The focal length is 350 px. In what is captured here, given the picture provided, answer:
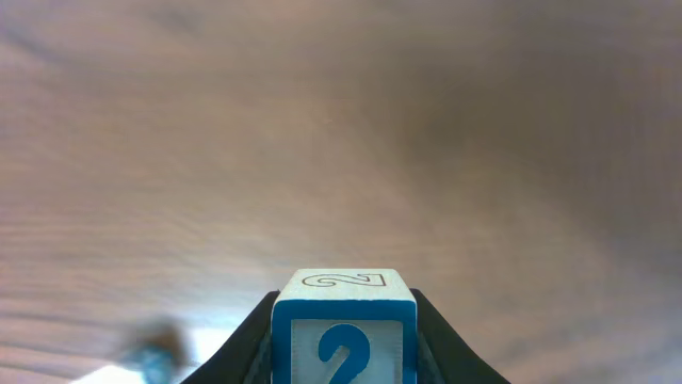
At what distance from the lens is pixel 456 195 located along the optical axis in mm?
211

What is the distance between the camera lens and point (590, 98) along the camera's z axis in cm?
21.2

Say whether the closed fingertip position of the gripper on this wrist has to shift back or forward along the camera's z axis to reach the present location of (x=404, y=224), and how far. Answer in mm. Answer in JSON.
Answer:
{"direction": "forward", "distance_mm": 116}

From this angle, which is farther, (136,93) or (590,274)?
(136,93)

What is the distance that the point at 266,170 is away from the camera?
218 millimetres

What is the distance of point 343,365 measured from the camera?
2.69 inches

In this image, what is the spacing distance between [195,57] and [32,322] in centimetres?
19.9

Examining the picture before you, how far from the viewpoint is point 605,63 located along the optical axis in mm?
213

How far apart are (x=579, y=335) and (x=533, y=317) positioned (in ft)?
0.09

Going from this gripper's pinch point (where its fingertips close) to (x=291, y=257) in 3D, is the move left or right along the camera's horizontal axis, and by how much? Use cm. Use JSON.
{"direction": "left", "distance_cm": 2.8}

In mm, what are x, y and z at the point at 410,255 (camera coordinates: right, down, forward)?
(44, 39, 209)

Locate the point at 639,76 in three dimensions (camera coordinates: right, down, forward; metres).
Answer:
(0.187, -0.071, 0.212)

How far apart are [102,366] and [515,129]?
29.4 centimetres

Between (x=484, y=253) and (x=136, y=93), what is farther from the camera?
(x=136, y=93)

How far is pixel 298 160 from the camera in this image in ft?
0.71

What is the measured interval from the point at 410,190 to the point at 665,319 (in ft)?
0.53

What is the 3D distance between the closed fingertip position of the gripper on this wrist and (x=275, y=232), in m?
0.13

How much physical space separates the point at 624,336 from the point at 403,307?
0.21m

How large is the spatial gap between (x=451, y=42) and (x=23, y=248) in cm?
30.5

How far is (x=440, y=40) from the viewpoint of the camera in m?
0.22

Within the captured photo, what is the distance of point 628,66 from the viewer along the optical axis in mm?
213

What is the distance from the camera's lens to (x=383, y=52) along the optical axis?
0.22 metres

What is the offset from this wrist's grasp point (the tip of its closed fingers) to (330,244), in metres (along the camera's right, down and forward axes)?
(-0.004, -0.002, 0.117)

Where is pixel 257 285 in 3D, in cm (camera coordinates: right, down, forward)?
(-4.9, 5.8, 21.2)
